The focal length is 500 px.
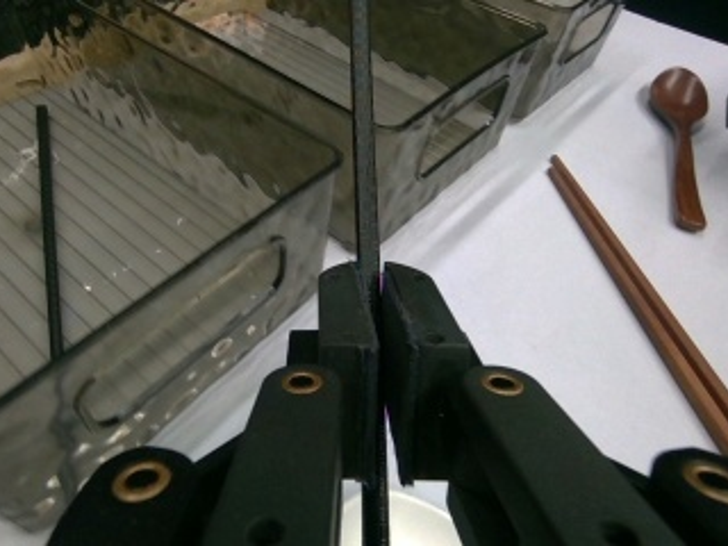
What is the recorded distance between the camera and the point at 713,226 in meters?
0.316

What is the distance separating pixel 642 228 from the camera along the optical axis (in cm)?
30.4

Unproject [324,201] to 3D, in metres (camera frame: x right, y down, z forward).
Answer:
(-0.015, -0.027, 0.185)

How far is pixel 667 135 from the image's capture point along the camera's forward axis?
1.238 feet

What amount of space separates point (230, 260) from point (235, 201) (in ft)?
0.337

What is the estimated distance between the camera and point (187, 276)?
0.455ft

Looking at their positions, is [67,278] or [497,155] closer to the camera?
[67,278]

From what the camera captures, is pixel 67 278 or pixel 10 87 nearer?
pixel 67 278

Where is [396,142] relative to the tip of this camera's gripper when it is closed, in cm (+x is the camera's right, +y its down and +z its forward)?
(1.2, -6.0, 8.7)

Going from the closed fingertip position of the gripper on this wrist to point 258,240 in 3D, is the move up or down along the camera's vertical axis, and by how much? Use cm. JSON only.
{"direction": "up", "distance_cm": 1.8}

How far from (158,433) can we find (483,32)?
11.57 inches

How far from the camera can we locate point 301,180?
20.5cm

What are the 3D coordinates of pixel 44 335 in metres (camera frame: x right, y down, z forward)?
(-0.136, 0.027, 0.199)

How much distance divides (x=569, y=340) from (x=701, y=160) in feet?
0.703

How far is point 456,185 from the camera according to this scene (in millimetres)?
304

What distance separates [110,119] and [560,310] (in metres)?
0.273

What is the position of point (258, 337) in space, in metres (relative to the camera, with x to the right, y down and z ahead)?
(-0.045, 0.028, 0.208)

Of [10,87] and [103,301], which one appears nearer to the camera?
[103,301]

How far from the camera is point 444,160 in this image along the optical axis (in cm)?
26.5

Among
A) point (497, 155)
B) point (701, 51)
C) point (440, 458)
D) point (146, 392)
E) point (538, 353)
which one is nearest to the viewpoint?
point (440, 458)

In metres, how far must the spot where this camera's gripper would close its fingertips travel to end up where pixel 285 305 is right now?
0.106

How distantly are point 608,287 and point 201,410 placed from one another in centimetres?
21.2

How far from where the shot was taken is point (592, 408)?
220 millimetres

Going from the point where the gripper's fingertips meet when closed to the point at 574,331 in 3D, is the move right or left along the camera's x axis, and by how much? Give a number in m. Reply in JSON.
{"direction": "right", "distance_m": 0.100}

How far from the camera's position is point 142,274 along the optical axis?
22.6 cm

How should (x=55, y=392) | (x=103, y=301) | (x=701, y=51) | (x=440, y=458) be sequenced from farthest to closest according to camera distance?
(x=701, y=51) > (x=103, y=301) > (x=55, y=392) > (x=440, y=458)

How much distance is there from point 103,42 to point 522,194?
248 mm
